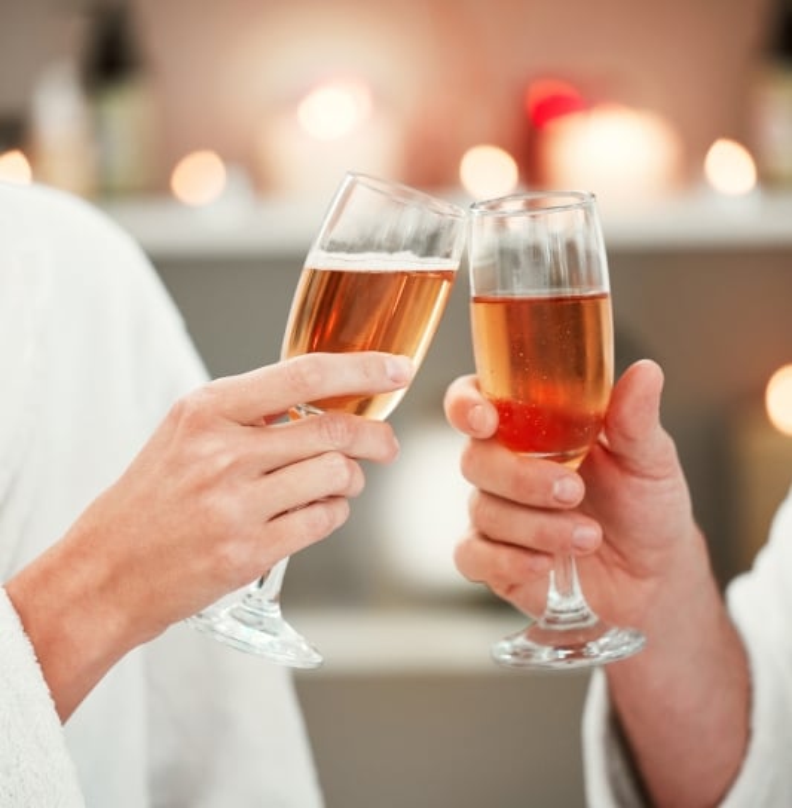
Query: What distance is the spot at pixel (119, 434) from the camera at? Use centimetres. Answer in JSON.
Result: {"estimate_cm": 97.9}
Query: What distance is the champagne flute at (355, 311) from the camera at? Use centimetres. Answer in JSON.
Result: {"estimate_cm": 81.8}
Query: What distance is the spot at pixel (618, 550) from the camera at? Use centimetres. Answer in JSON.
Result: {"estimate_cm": 93.1}
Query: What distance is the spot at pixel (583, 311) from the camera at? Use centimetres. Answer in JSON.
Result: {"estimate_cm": 84.8}
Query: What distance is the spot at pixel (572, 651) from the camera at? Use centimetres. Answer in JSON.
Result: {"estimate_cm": 86.1}
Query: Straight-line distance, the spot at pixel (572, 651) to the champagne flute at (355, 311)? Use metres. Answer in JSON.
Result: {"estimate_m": 0.187}
